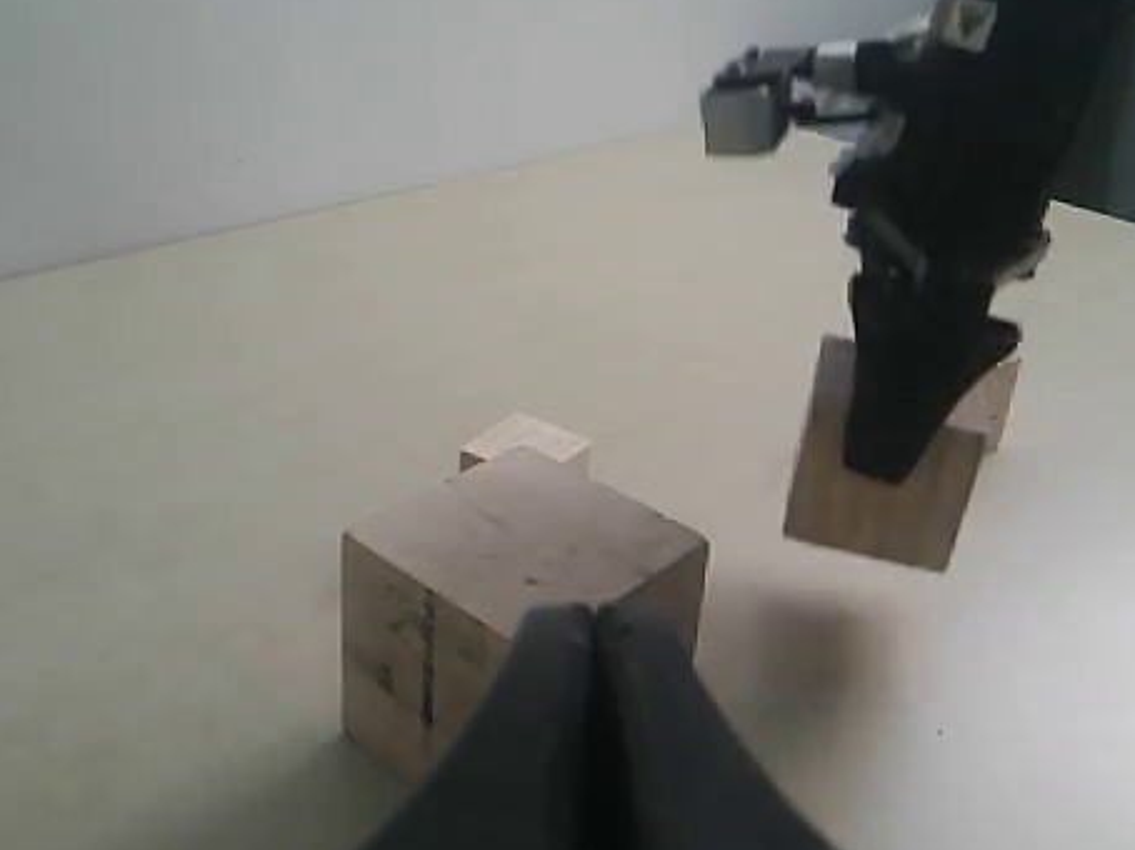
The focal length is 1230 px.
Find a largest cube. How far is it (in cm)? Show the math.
Position in the image: (443, 571)
Endpoints: (342, 670), (667, 519)
Size in the image = sqrt((667 - 342)**2 + (670 - 519)**2) = 358 px
True size ~ 11.3 cm
Distance = focal length * true size / size in the image = 1230 * 11.3 / 358 = 38.8 cm
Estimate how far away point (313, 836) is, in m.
0.37
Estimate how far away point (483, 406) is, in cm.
60.7
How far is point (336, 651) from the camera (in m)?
0.44
